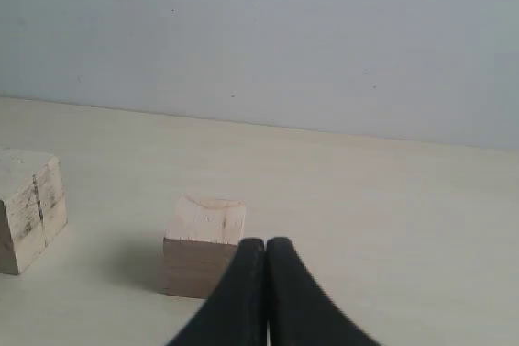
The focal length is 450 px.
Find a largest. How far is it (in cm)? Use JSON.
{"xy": [12, 207], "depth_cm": 37.0}
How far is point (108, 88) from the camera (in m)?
0.724
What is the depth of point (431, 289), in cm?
42.0
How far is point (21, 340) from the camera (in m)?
0.335
